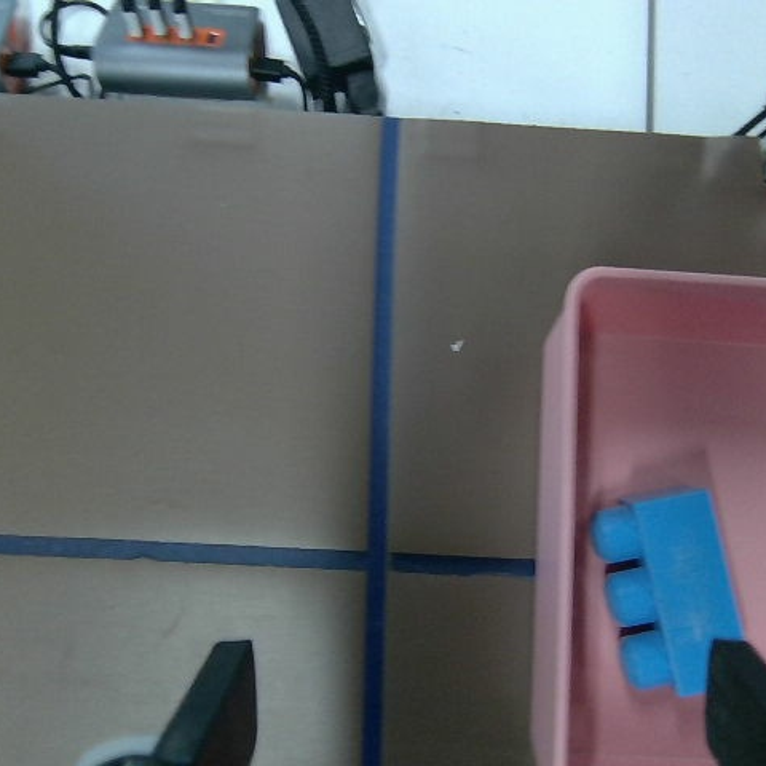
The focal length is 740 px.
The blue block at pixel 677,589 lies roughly 227 millimeters from the fingertips.
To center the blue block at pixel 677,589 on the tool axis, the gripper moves 106 millimeters right and 62 millimeters down.
